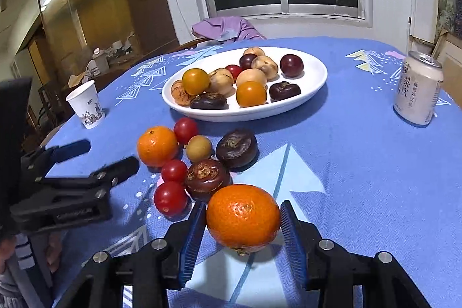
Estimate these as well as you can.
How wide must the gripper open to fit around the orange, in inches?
It measures about 1.7 inches.
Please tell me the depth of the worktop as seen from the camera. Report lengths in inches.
Looks like 7.3 inches.
